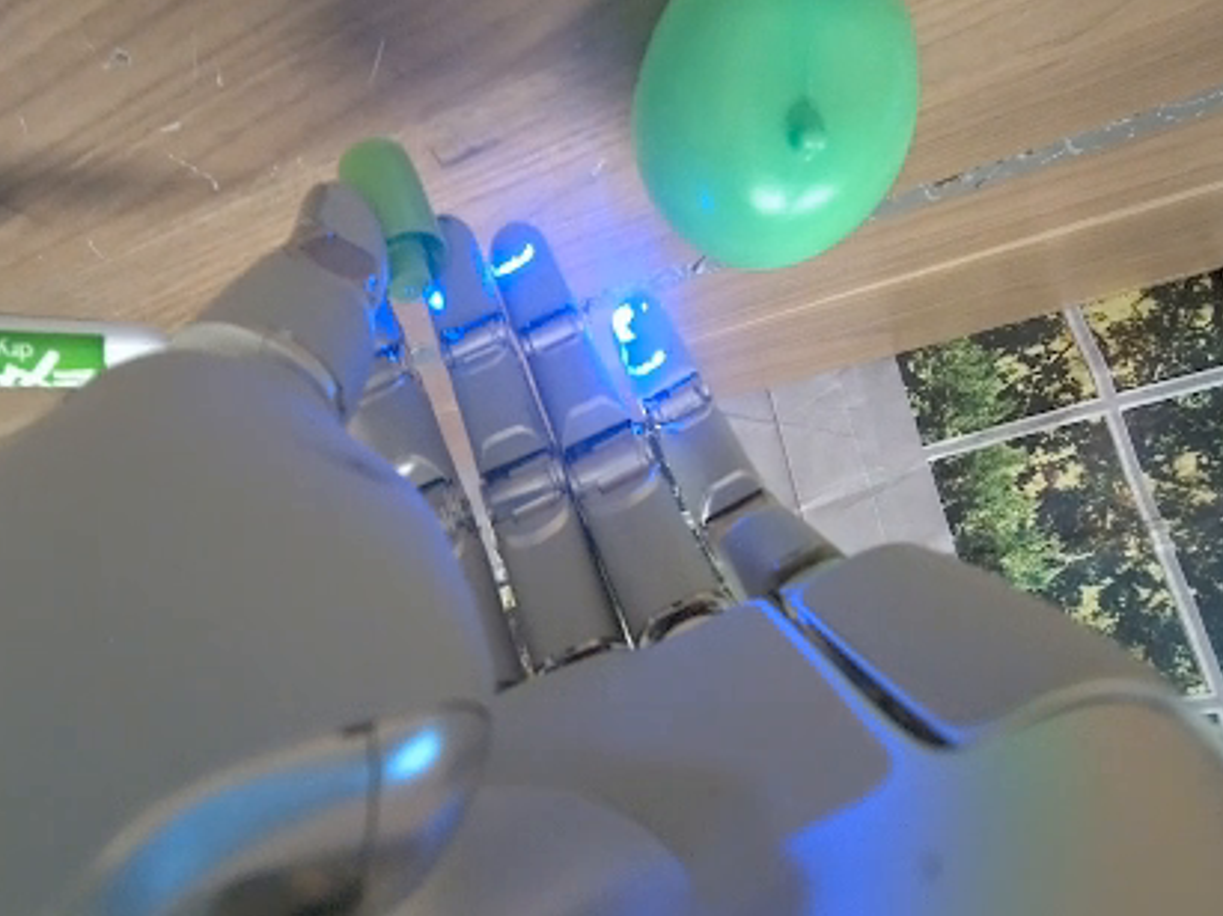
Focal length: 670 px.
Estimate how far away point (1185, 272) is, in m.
0.469
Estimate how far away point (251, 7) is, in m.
0.159
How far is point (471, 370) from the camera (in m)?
0.130
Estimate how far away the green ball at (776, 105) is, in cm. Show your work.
Actual span ~ 6.6 cm
Endpoints: (635, 105), (917, 105)
Apparent span = 917 - 635 = 282 px
Depth = focal length * actual span / apparent span = 670 * 6.6 / 282 = 15.7 cm
